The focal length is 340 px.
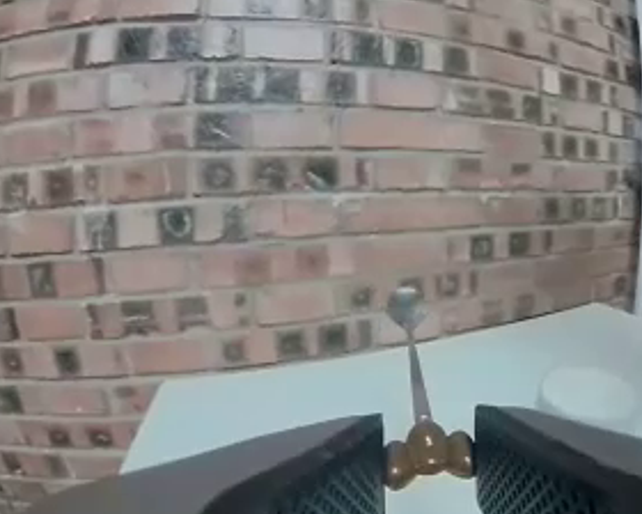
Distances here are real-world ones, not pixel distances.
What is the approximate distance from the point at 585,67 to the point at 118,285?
34.31 inches

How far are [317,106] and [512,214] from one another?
1.178 feet

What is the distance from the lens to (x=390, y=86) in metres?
0.461

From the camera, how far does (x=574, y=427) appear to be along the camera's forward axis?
0.076 metres

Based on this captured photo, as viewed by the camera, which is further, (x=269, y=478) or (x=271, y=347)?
(x=271, y=347)

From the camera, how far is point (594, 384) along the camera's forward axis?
0.207m

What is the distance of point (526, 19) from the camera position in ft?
1.485

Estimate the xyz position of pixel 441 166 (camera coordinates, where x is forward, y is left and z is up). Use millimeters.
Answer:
(489, -177, 138)

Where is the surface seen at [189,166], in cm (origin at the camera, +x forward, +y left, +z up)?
(45.8, 17.5, 11.5)

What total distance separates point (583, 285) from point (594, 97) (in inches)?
15.48

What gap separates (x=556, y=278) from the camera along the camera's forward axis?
1.802 ft

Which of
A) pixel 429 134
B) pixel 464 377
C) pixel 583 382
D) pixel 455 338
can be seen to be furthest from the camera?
pixel 455 338

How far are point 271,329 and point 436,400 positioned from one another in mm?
246

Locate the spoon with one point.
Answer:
[416,377]

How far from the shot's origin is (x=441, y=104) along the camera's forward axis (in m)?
0.471

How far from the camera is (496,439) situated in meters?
0.092

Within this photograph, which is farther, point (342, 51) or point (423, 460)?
point (342, 51)

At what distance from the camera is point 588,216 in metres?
0.535
